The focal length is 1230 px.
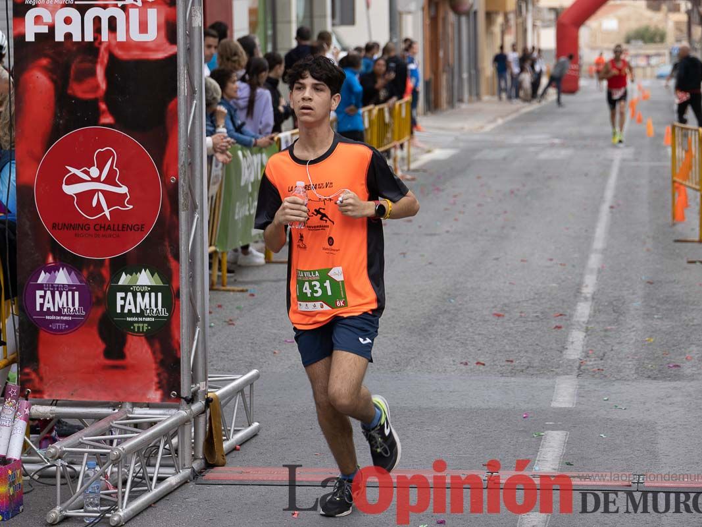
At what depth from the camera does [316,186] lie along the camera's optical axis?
5516 mm

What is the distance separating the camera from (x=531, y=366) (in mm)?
8647

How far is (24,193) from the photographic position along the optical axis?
6276 millimetres

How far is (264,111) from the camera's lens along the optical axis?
12.9 m

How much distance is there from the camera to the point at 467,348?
30.4 ft

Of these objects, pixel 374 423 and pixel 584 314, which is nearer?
pixel 374 423

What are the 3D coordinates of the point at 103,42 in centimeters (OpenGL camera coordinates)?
(-122, 109, -608)

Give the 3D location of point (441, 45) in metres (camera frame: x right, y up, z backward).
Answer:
(3.40, 8.23, -46.31)

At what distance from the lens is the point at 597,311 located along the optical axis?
1046cm

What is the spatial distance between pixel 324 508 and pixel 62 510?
1.22 metres

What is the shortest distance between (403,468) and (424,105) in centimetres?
3573

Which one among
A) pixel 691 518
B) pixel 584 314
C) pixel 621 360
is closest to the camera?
pixel 691 518

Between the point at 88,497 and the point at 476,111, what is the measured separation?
131ft

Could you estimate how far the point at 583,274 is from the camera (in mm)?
12177

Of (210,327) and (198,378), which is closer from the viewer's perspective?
(198,378)

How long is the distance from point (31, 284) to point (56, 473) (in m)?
1.06

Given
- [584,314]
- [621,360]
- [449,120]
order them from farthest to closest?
[449,120]
[584,314]
[621,360]

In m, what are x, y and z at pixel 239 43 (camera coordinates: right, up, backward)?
(-1.34, 2.65, -14.77)

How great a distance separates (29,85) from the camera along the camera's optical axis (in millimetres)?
6209

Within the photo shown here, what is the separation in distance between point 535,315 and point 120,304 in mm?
4964

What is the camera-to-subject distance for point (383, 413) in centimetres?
579

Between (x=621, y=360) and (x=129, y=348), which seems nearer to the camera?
(x=129, y=348)

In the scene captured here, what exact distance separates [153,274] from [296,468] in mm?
1264
